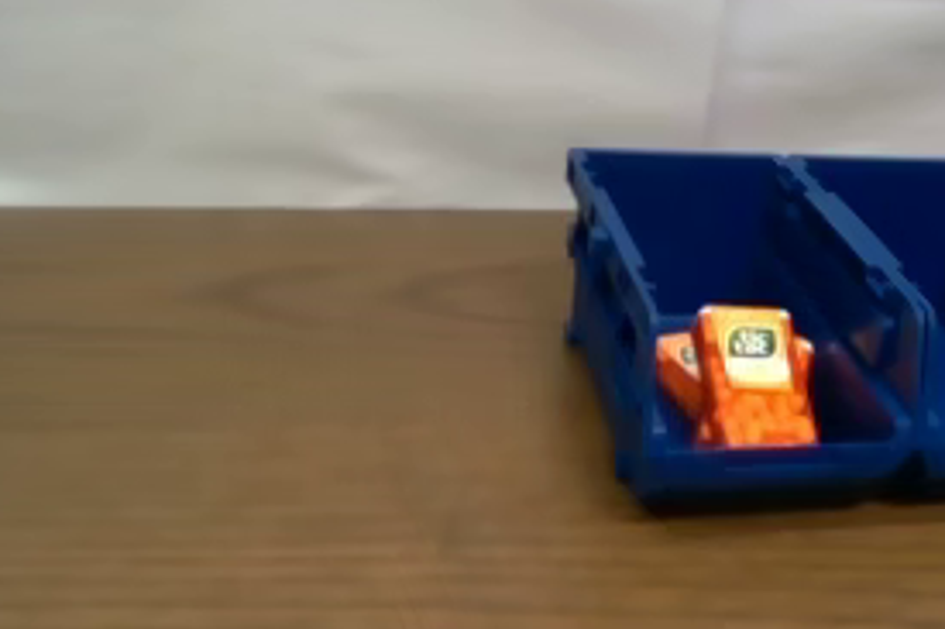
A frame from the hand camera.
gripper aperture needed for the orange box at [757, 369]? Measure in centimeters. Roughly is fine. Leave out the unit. 4
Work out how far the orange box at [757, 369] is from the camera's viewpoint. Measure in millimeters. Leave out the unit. 409
